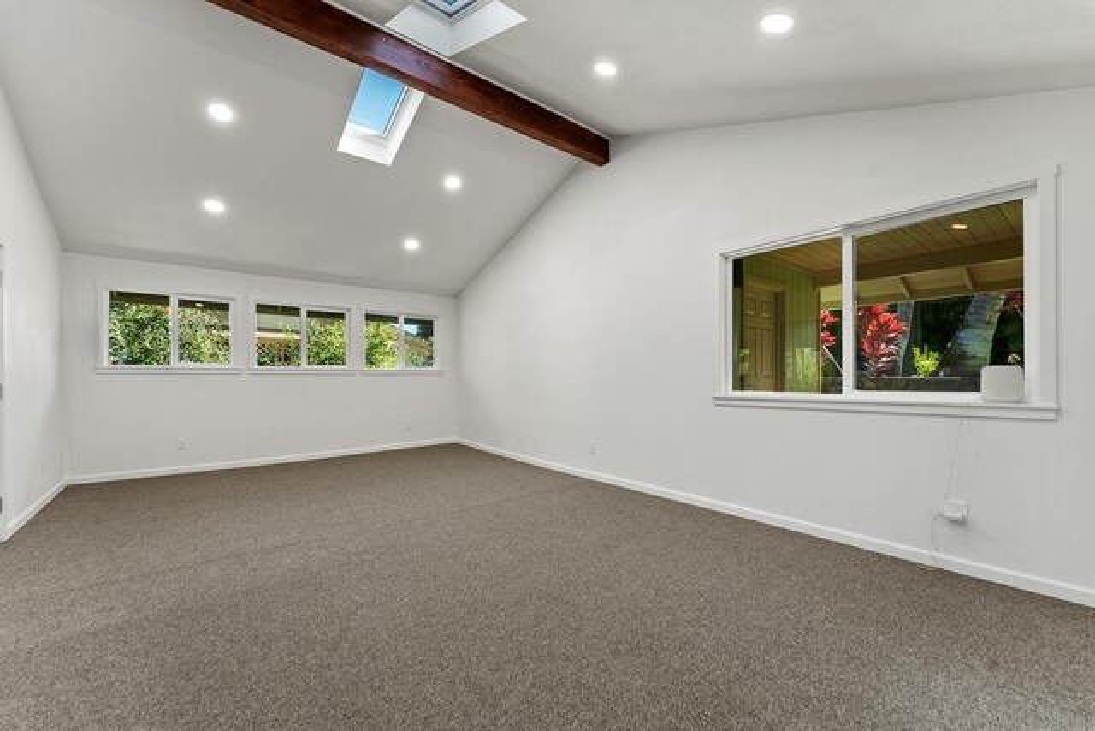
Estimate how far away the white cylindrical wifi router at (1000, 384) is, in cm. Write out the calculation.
Endpoints: (980, 384), (1025, 384)
Physical span ≈ 23.4 cm
Span in the image = 1025 - 980 = 45 px
Focal length ≈ 490 px
Distance from the camera = focal length * physical span / span in the image = 490 * 23.4 / 45 = 254.8 cm
